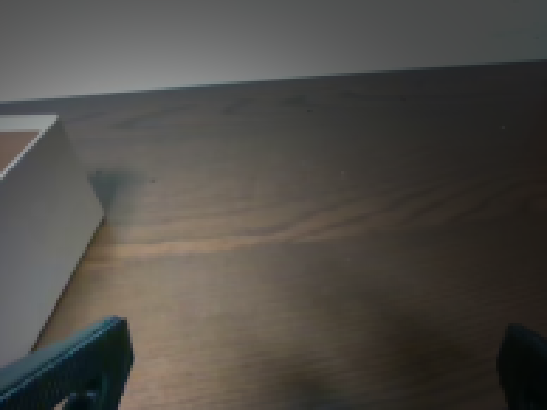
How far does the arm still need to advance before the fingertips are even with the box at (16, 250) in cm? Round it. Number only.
13
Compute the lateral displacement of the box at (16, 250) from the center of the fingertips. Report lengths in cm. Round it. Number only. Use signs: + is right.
-18
